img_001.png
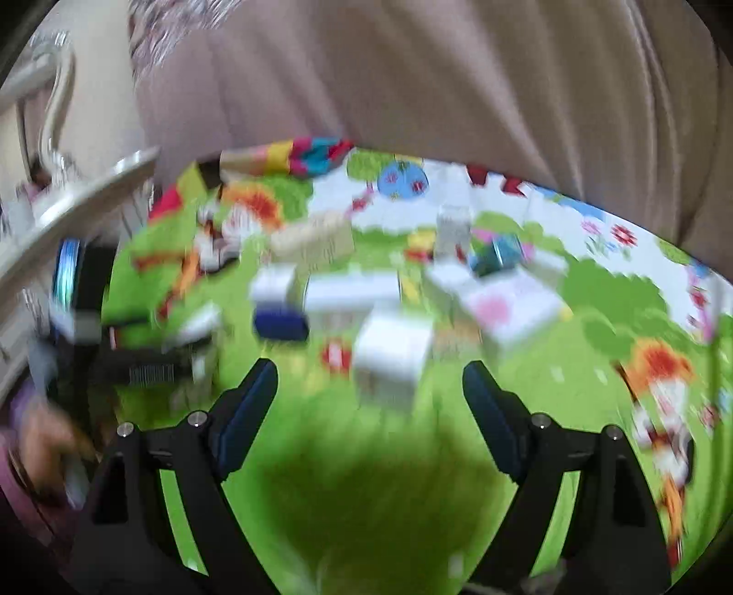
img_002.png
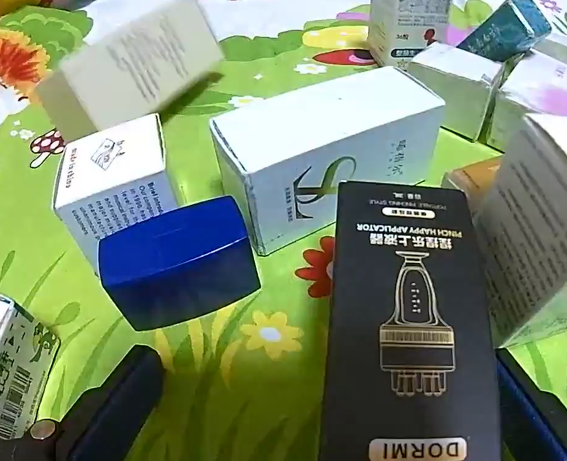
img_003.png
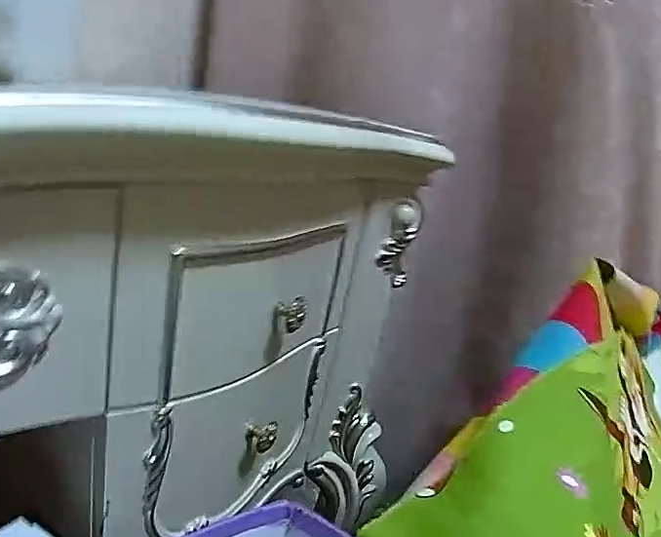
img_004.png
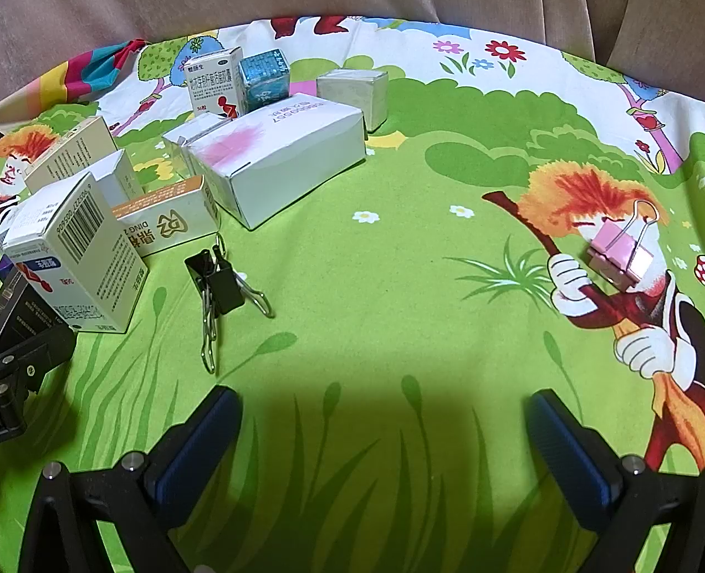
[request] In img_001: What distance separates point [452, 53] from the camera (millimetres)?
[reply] Maybe 277 millimeters.
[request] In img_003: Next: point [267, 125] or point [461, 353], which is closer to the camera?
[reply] Point [267, 125] is in front.
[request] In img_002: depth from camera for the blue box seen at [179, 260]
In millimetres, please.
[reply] Around 109 millimeters.
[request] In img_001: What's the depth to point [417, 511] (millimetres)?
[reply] Roughly 132 millimeters.
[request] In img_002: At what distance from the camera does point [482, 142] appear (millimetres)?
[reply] Estimated at 177 millimeters.
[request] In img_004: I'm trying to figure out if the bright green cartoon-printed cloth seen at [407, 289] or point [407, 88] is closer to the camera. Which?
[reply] Closer: the bright green cartoon-printed cloth seen at [407, 289]
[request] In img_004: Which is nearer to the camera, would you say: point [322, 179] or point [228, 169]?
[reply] The nearer one is point [228, 169].
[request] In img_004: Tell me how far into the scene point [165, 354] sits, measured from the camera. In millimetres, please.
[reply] It's about 130 millimeters away.
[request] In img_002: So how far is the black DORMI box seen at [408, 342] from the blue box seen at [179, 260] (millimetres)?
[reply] Straight line: 68 millimeters.
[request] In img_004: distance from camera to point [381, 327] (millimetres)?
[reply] That's 131 millimeters.
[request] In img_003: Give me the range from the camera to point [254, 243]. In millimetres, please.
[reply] About 409 millimeters from the camera.
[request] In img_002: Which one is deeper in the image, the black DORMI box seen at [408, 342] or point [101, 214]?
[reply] Point [101, 214] is more distant.
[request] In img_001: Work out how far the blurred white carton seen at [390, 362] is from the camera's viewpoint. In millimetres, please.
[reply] The camera is 148 millimeters from the blurred white carton seen at [390, 362].
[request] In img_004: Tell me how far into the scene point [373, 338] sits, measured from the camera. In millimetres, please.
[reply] 128 millimeters from the camera.
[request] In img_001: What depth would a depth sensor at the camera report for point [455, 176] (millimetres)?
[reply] Maybe 435 millimeters.
